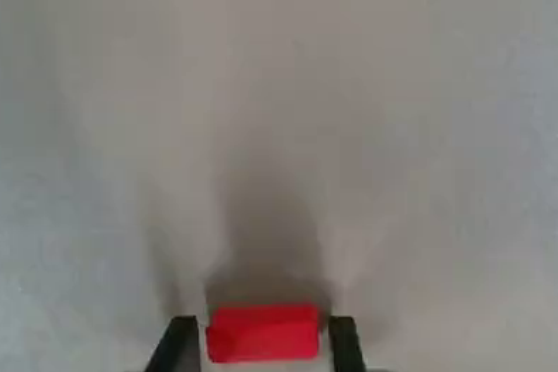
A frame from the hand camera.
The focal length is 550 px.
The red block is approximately 1.5 centimeters in width.
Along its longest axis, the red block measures 3.2 centimeters.
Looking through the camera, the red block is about 15.4 centimeters away.
